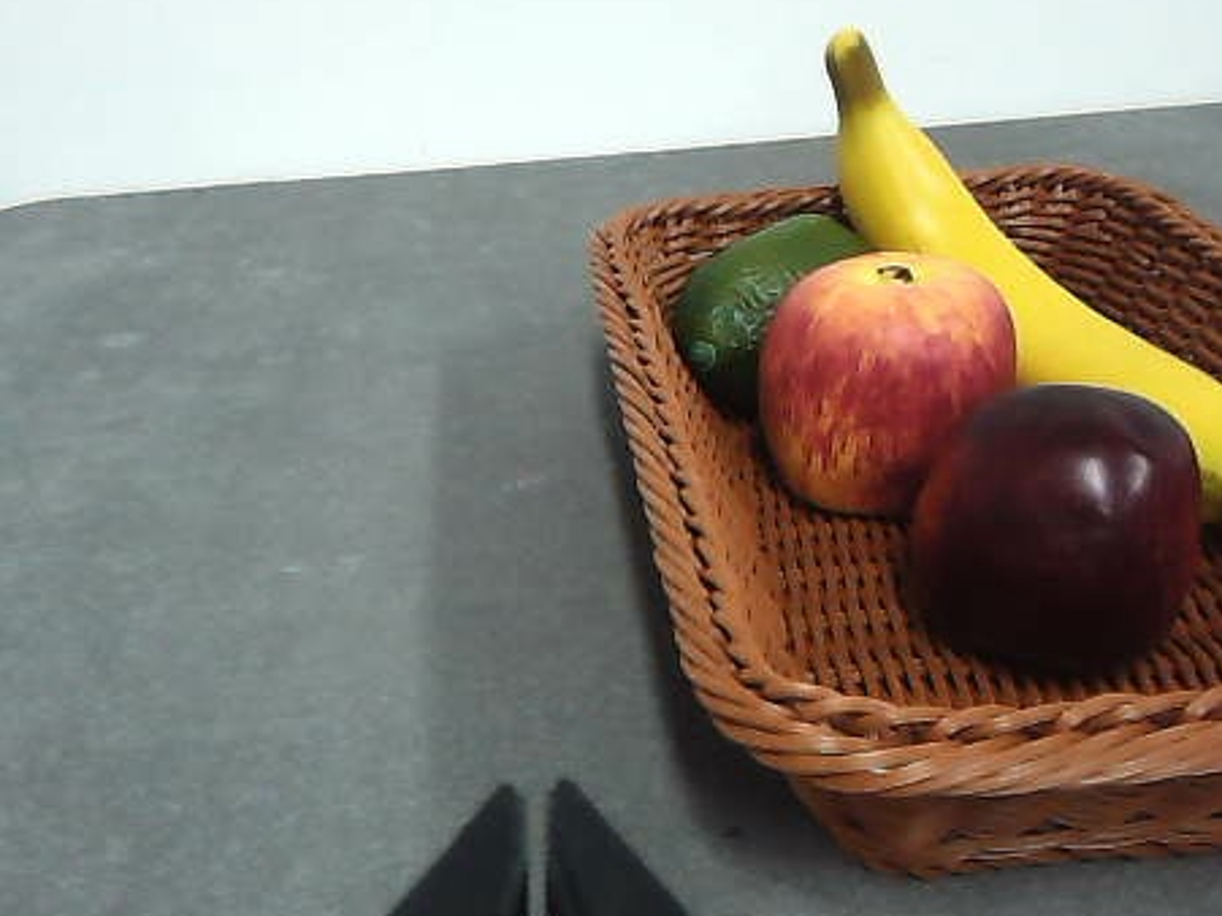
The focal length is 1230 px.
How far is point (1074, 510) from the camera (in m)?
0.262
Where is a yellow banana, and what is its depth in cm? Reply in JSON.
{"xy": [906, 199], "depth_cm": 39.4}
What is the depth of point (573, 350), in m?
0.490
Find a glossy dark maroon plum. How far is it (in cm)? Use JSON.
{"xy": [1055, 510], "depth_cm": 26.4}
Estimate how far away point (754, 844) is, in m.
0.268
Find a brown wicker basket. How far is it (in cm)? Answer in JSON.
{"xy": [941, 760], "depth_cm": 20.6}
